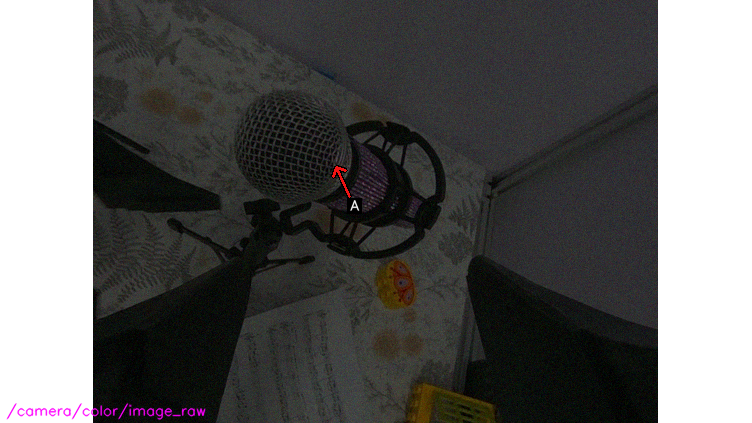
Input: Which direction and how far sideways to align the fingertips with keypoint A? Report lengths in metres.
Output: left: 0.010 metres
